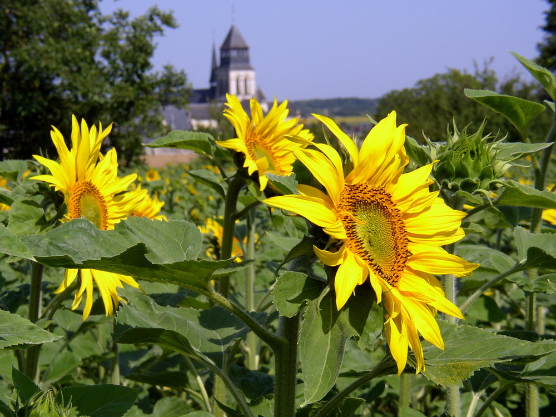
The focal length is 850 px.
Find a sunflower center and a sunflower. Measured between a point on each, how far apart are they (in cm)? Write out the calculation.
Sunflower center: pixel (375, 229), depth ≈ 86.5 cm
Sunflower: pixel (382, 232), depth ≈ 86.7 cm
Gap in the image plane ≈ 0.9 cm
Depth gap = 86.7 - 86.5 = 0.2 cm
Straight-line distance = √(gap in the image plane² + depth gap²) = √(0.9² + 0.2²) = 0.9 cm
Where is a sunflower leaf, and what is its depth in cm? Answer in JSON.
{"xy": [129, 251], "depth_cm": 76.3}
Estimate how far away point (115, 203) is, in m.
1.163
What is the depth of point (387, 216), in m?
0.875
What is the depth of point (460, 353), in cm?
86.5
